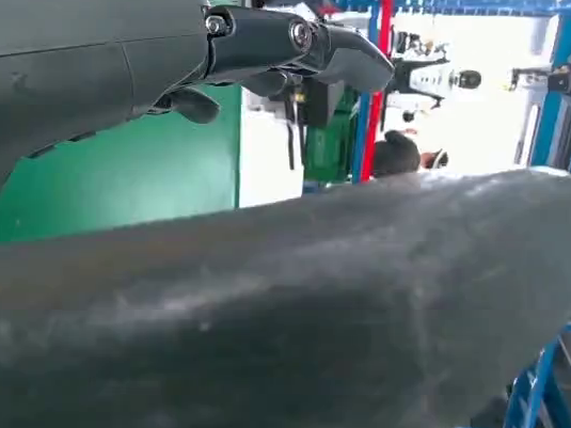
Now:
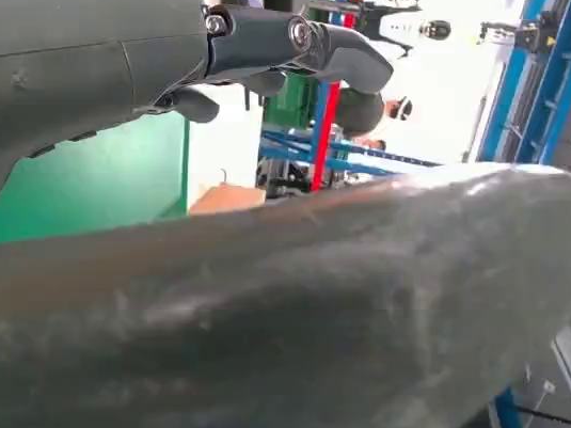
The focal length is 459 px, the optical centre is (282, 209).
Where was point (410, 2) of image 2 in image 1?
[438, 55]
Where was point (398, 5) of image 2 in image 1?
[427, 59]
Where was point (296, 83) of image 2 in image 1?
[332, 139]
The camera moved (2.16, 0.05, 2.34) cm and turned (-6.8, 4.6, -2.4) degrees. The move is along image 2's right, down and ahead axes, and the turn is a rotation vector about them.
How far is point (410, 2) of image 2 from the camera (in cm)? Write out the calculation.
Match in image 1: (438, 55)
Lens distortion: small
Corrected for the turn = (438, 55) rotated by (6.8, -4.6, 2.4) degrees = (412, 3)
Shift in x = 412 - 410 = 2 px, too small to triangulate
Depth by eye: about 359.8 cm
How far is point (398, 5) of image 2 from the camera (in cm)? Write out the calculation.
Match in image 1: (427, 59)
Lens distortion: small
Corrected for the turn = (427, 59) rotated by (6.8, -4.6, 2.4) degrees = (400, 6)
Shift in x = 400 - 398 = 2 px, too small to triangulate
Depth by eye: about 356.8 cm
